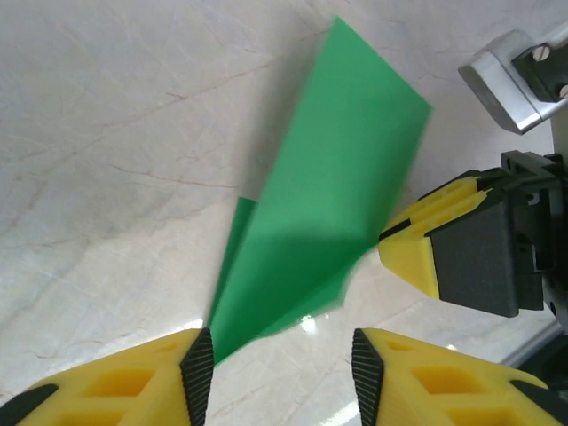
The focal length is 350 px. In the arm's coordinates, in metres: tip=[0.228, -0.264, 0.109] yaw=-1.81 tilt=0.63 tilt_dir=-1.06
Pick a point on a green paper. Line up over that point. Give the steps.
Green paper: at (348, 150)
Going straight down, the gripper lands at: (193, 279)
Offset right in the image ≈ 0.092 m
Offset up in the image ≈ 0.068 m
Image right, in the arm's axes = (cos(yaw), sin(yaw)) = (cos(-1.81), sin(-1.81)) = (-0.237, -0.972)
Image up, in the arm's axes = (-sin(yaw), cos(yaw)) = (0.972, -0.237)
Move = offset right × image right + offset up × image up = 0.092 × (-0.237, -0.972) + 0.068 × (0.972, -0.237) = (0.044, -0.106) m
Goal = tip + move = (0.228, -0.264) + (0.044, -0.106) = (0.272, -0.370) m
Distance to move = √(0.044² + (-0.106)²) = 0.115 m
Lined up before the move (within 0.02 m)? 0.115 ≥ 0.02, so no
